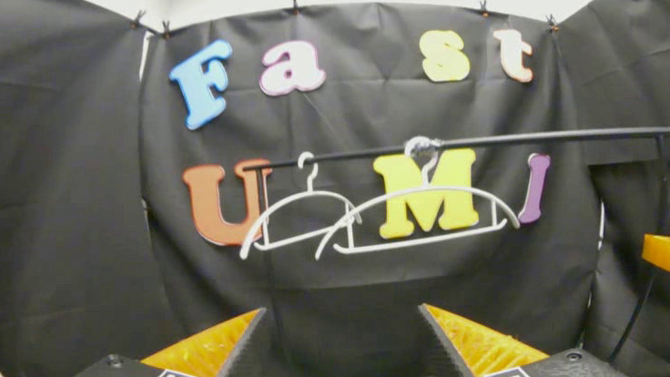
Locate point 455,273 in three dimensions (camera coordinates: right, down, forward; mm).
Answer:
(427, 345, 931)

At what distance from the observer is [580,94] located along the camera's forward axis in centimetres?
79.9

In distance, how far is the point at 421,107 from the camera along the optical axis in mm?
904

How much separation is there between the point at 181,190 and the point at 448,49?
112.0 centimetres

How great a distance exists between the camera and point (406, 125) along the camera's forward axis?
90.9 cm

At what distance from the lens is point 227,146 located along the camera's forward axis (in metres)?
0.913

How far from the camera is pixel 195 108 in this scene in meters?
0.899

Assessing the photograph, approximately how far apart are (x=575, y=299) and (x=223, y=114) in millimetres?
1569

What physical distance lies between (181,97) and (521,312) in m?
1.570

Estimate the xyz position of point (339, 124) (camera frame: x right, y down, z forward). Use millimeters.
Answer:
(12, -236, 921)

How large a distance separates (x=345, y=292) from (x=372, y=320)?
0.169m

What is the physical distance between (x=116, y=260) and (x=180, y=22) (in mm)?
1278

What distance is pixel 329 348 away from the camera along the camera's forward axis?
3.083 feet

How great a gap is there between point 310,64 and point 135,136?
0.703 metres

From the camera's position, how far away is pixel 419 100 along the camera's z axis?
0.905 meters

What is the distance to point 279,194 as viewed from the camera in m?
0.913

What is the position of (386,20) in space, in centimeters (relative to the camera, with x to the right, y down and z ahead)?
(18.6, -71.2, 90.5)

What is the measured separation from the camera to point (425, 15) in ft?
2.959
